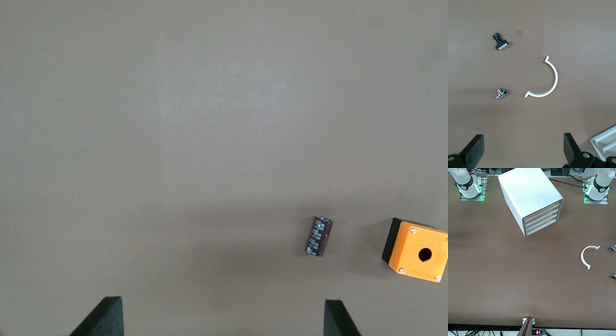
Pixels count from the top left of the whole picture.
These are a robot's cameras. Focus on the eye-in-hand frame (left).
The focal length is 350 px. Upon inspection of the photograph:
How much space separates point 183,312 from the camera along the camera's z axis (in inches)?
23.55

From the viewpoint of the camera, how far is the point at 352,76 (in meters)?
0.542

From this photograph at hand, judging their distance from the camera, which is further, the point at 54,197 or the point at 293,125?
the point at 54,197

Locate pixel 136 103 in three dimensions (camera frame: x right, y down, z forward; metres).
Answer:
(-0.141, -0.104, 0.576)

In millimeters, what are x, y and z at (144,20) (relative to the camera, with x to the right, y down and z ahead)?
(-125, -233, 564)

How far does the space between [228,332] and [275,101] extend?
408 millimetres

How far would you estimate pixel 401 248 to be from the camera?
503 millimetres

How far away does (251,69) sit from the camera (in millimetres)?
555

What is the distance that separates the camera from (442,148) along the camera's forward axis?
0.538m

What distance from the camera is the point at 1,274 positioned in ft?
2.036

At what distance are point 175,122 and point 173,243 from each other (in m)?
0.203

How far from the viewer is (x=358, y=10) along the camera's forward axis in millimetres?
534

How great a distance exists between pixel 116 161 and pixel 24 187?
165mm

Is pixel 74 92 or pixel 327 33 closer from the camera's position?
pixel 327 33

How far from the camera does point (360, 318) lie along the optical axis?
0.572m

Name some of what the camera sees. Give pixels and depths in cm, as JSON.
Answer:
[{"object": "orange box", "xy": [419, 250], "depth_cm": 49.3}]

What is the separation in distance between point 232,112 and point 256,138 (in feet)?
0.187
